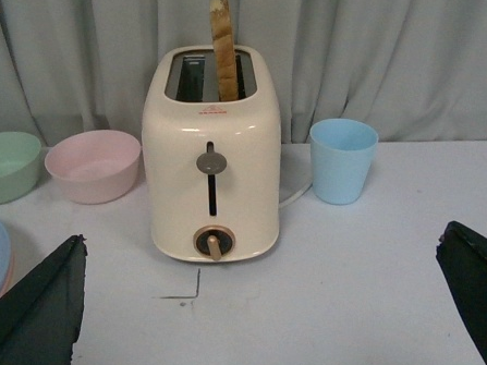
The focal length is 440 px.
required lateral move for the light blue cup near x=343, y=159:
right
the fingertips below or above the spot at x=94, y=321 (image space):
above
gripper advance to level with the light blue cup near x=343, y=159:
12.9 inches
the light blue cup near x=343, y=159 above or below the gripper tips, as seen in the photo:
above
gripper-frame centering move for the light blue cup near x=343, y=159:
5.4 inches right / 7.4 inches down
